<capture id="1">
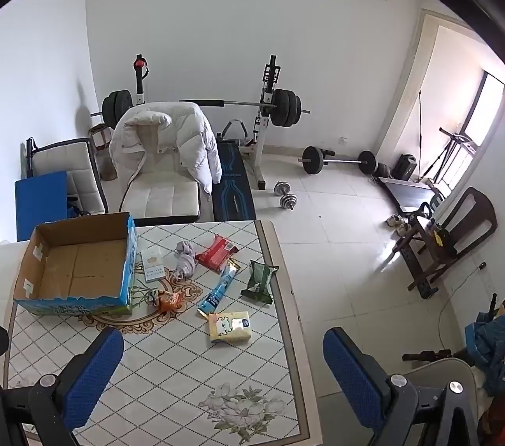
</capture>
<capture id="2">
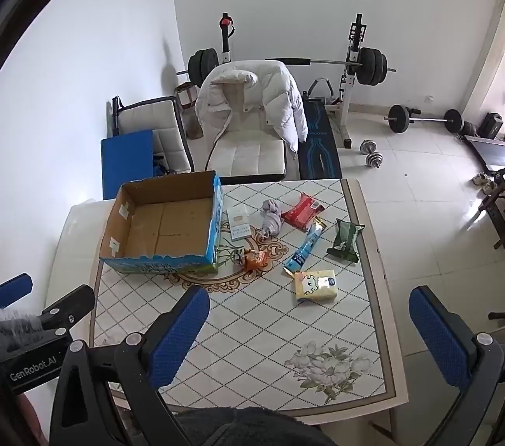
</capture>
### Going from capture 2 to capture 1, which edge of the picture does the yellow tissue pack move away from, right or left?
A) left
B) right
B

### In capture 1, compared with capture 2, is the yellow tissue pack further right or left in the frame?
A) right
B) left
B

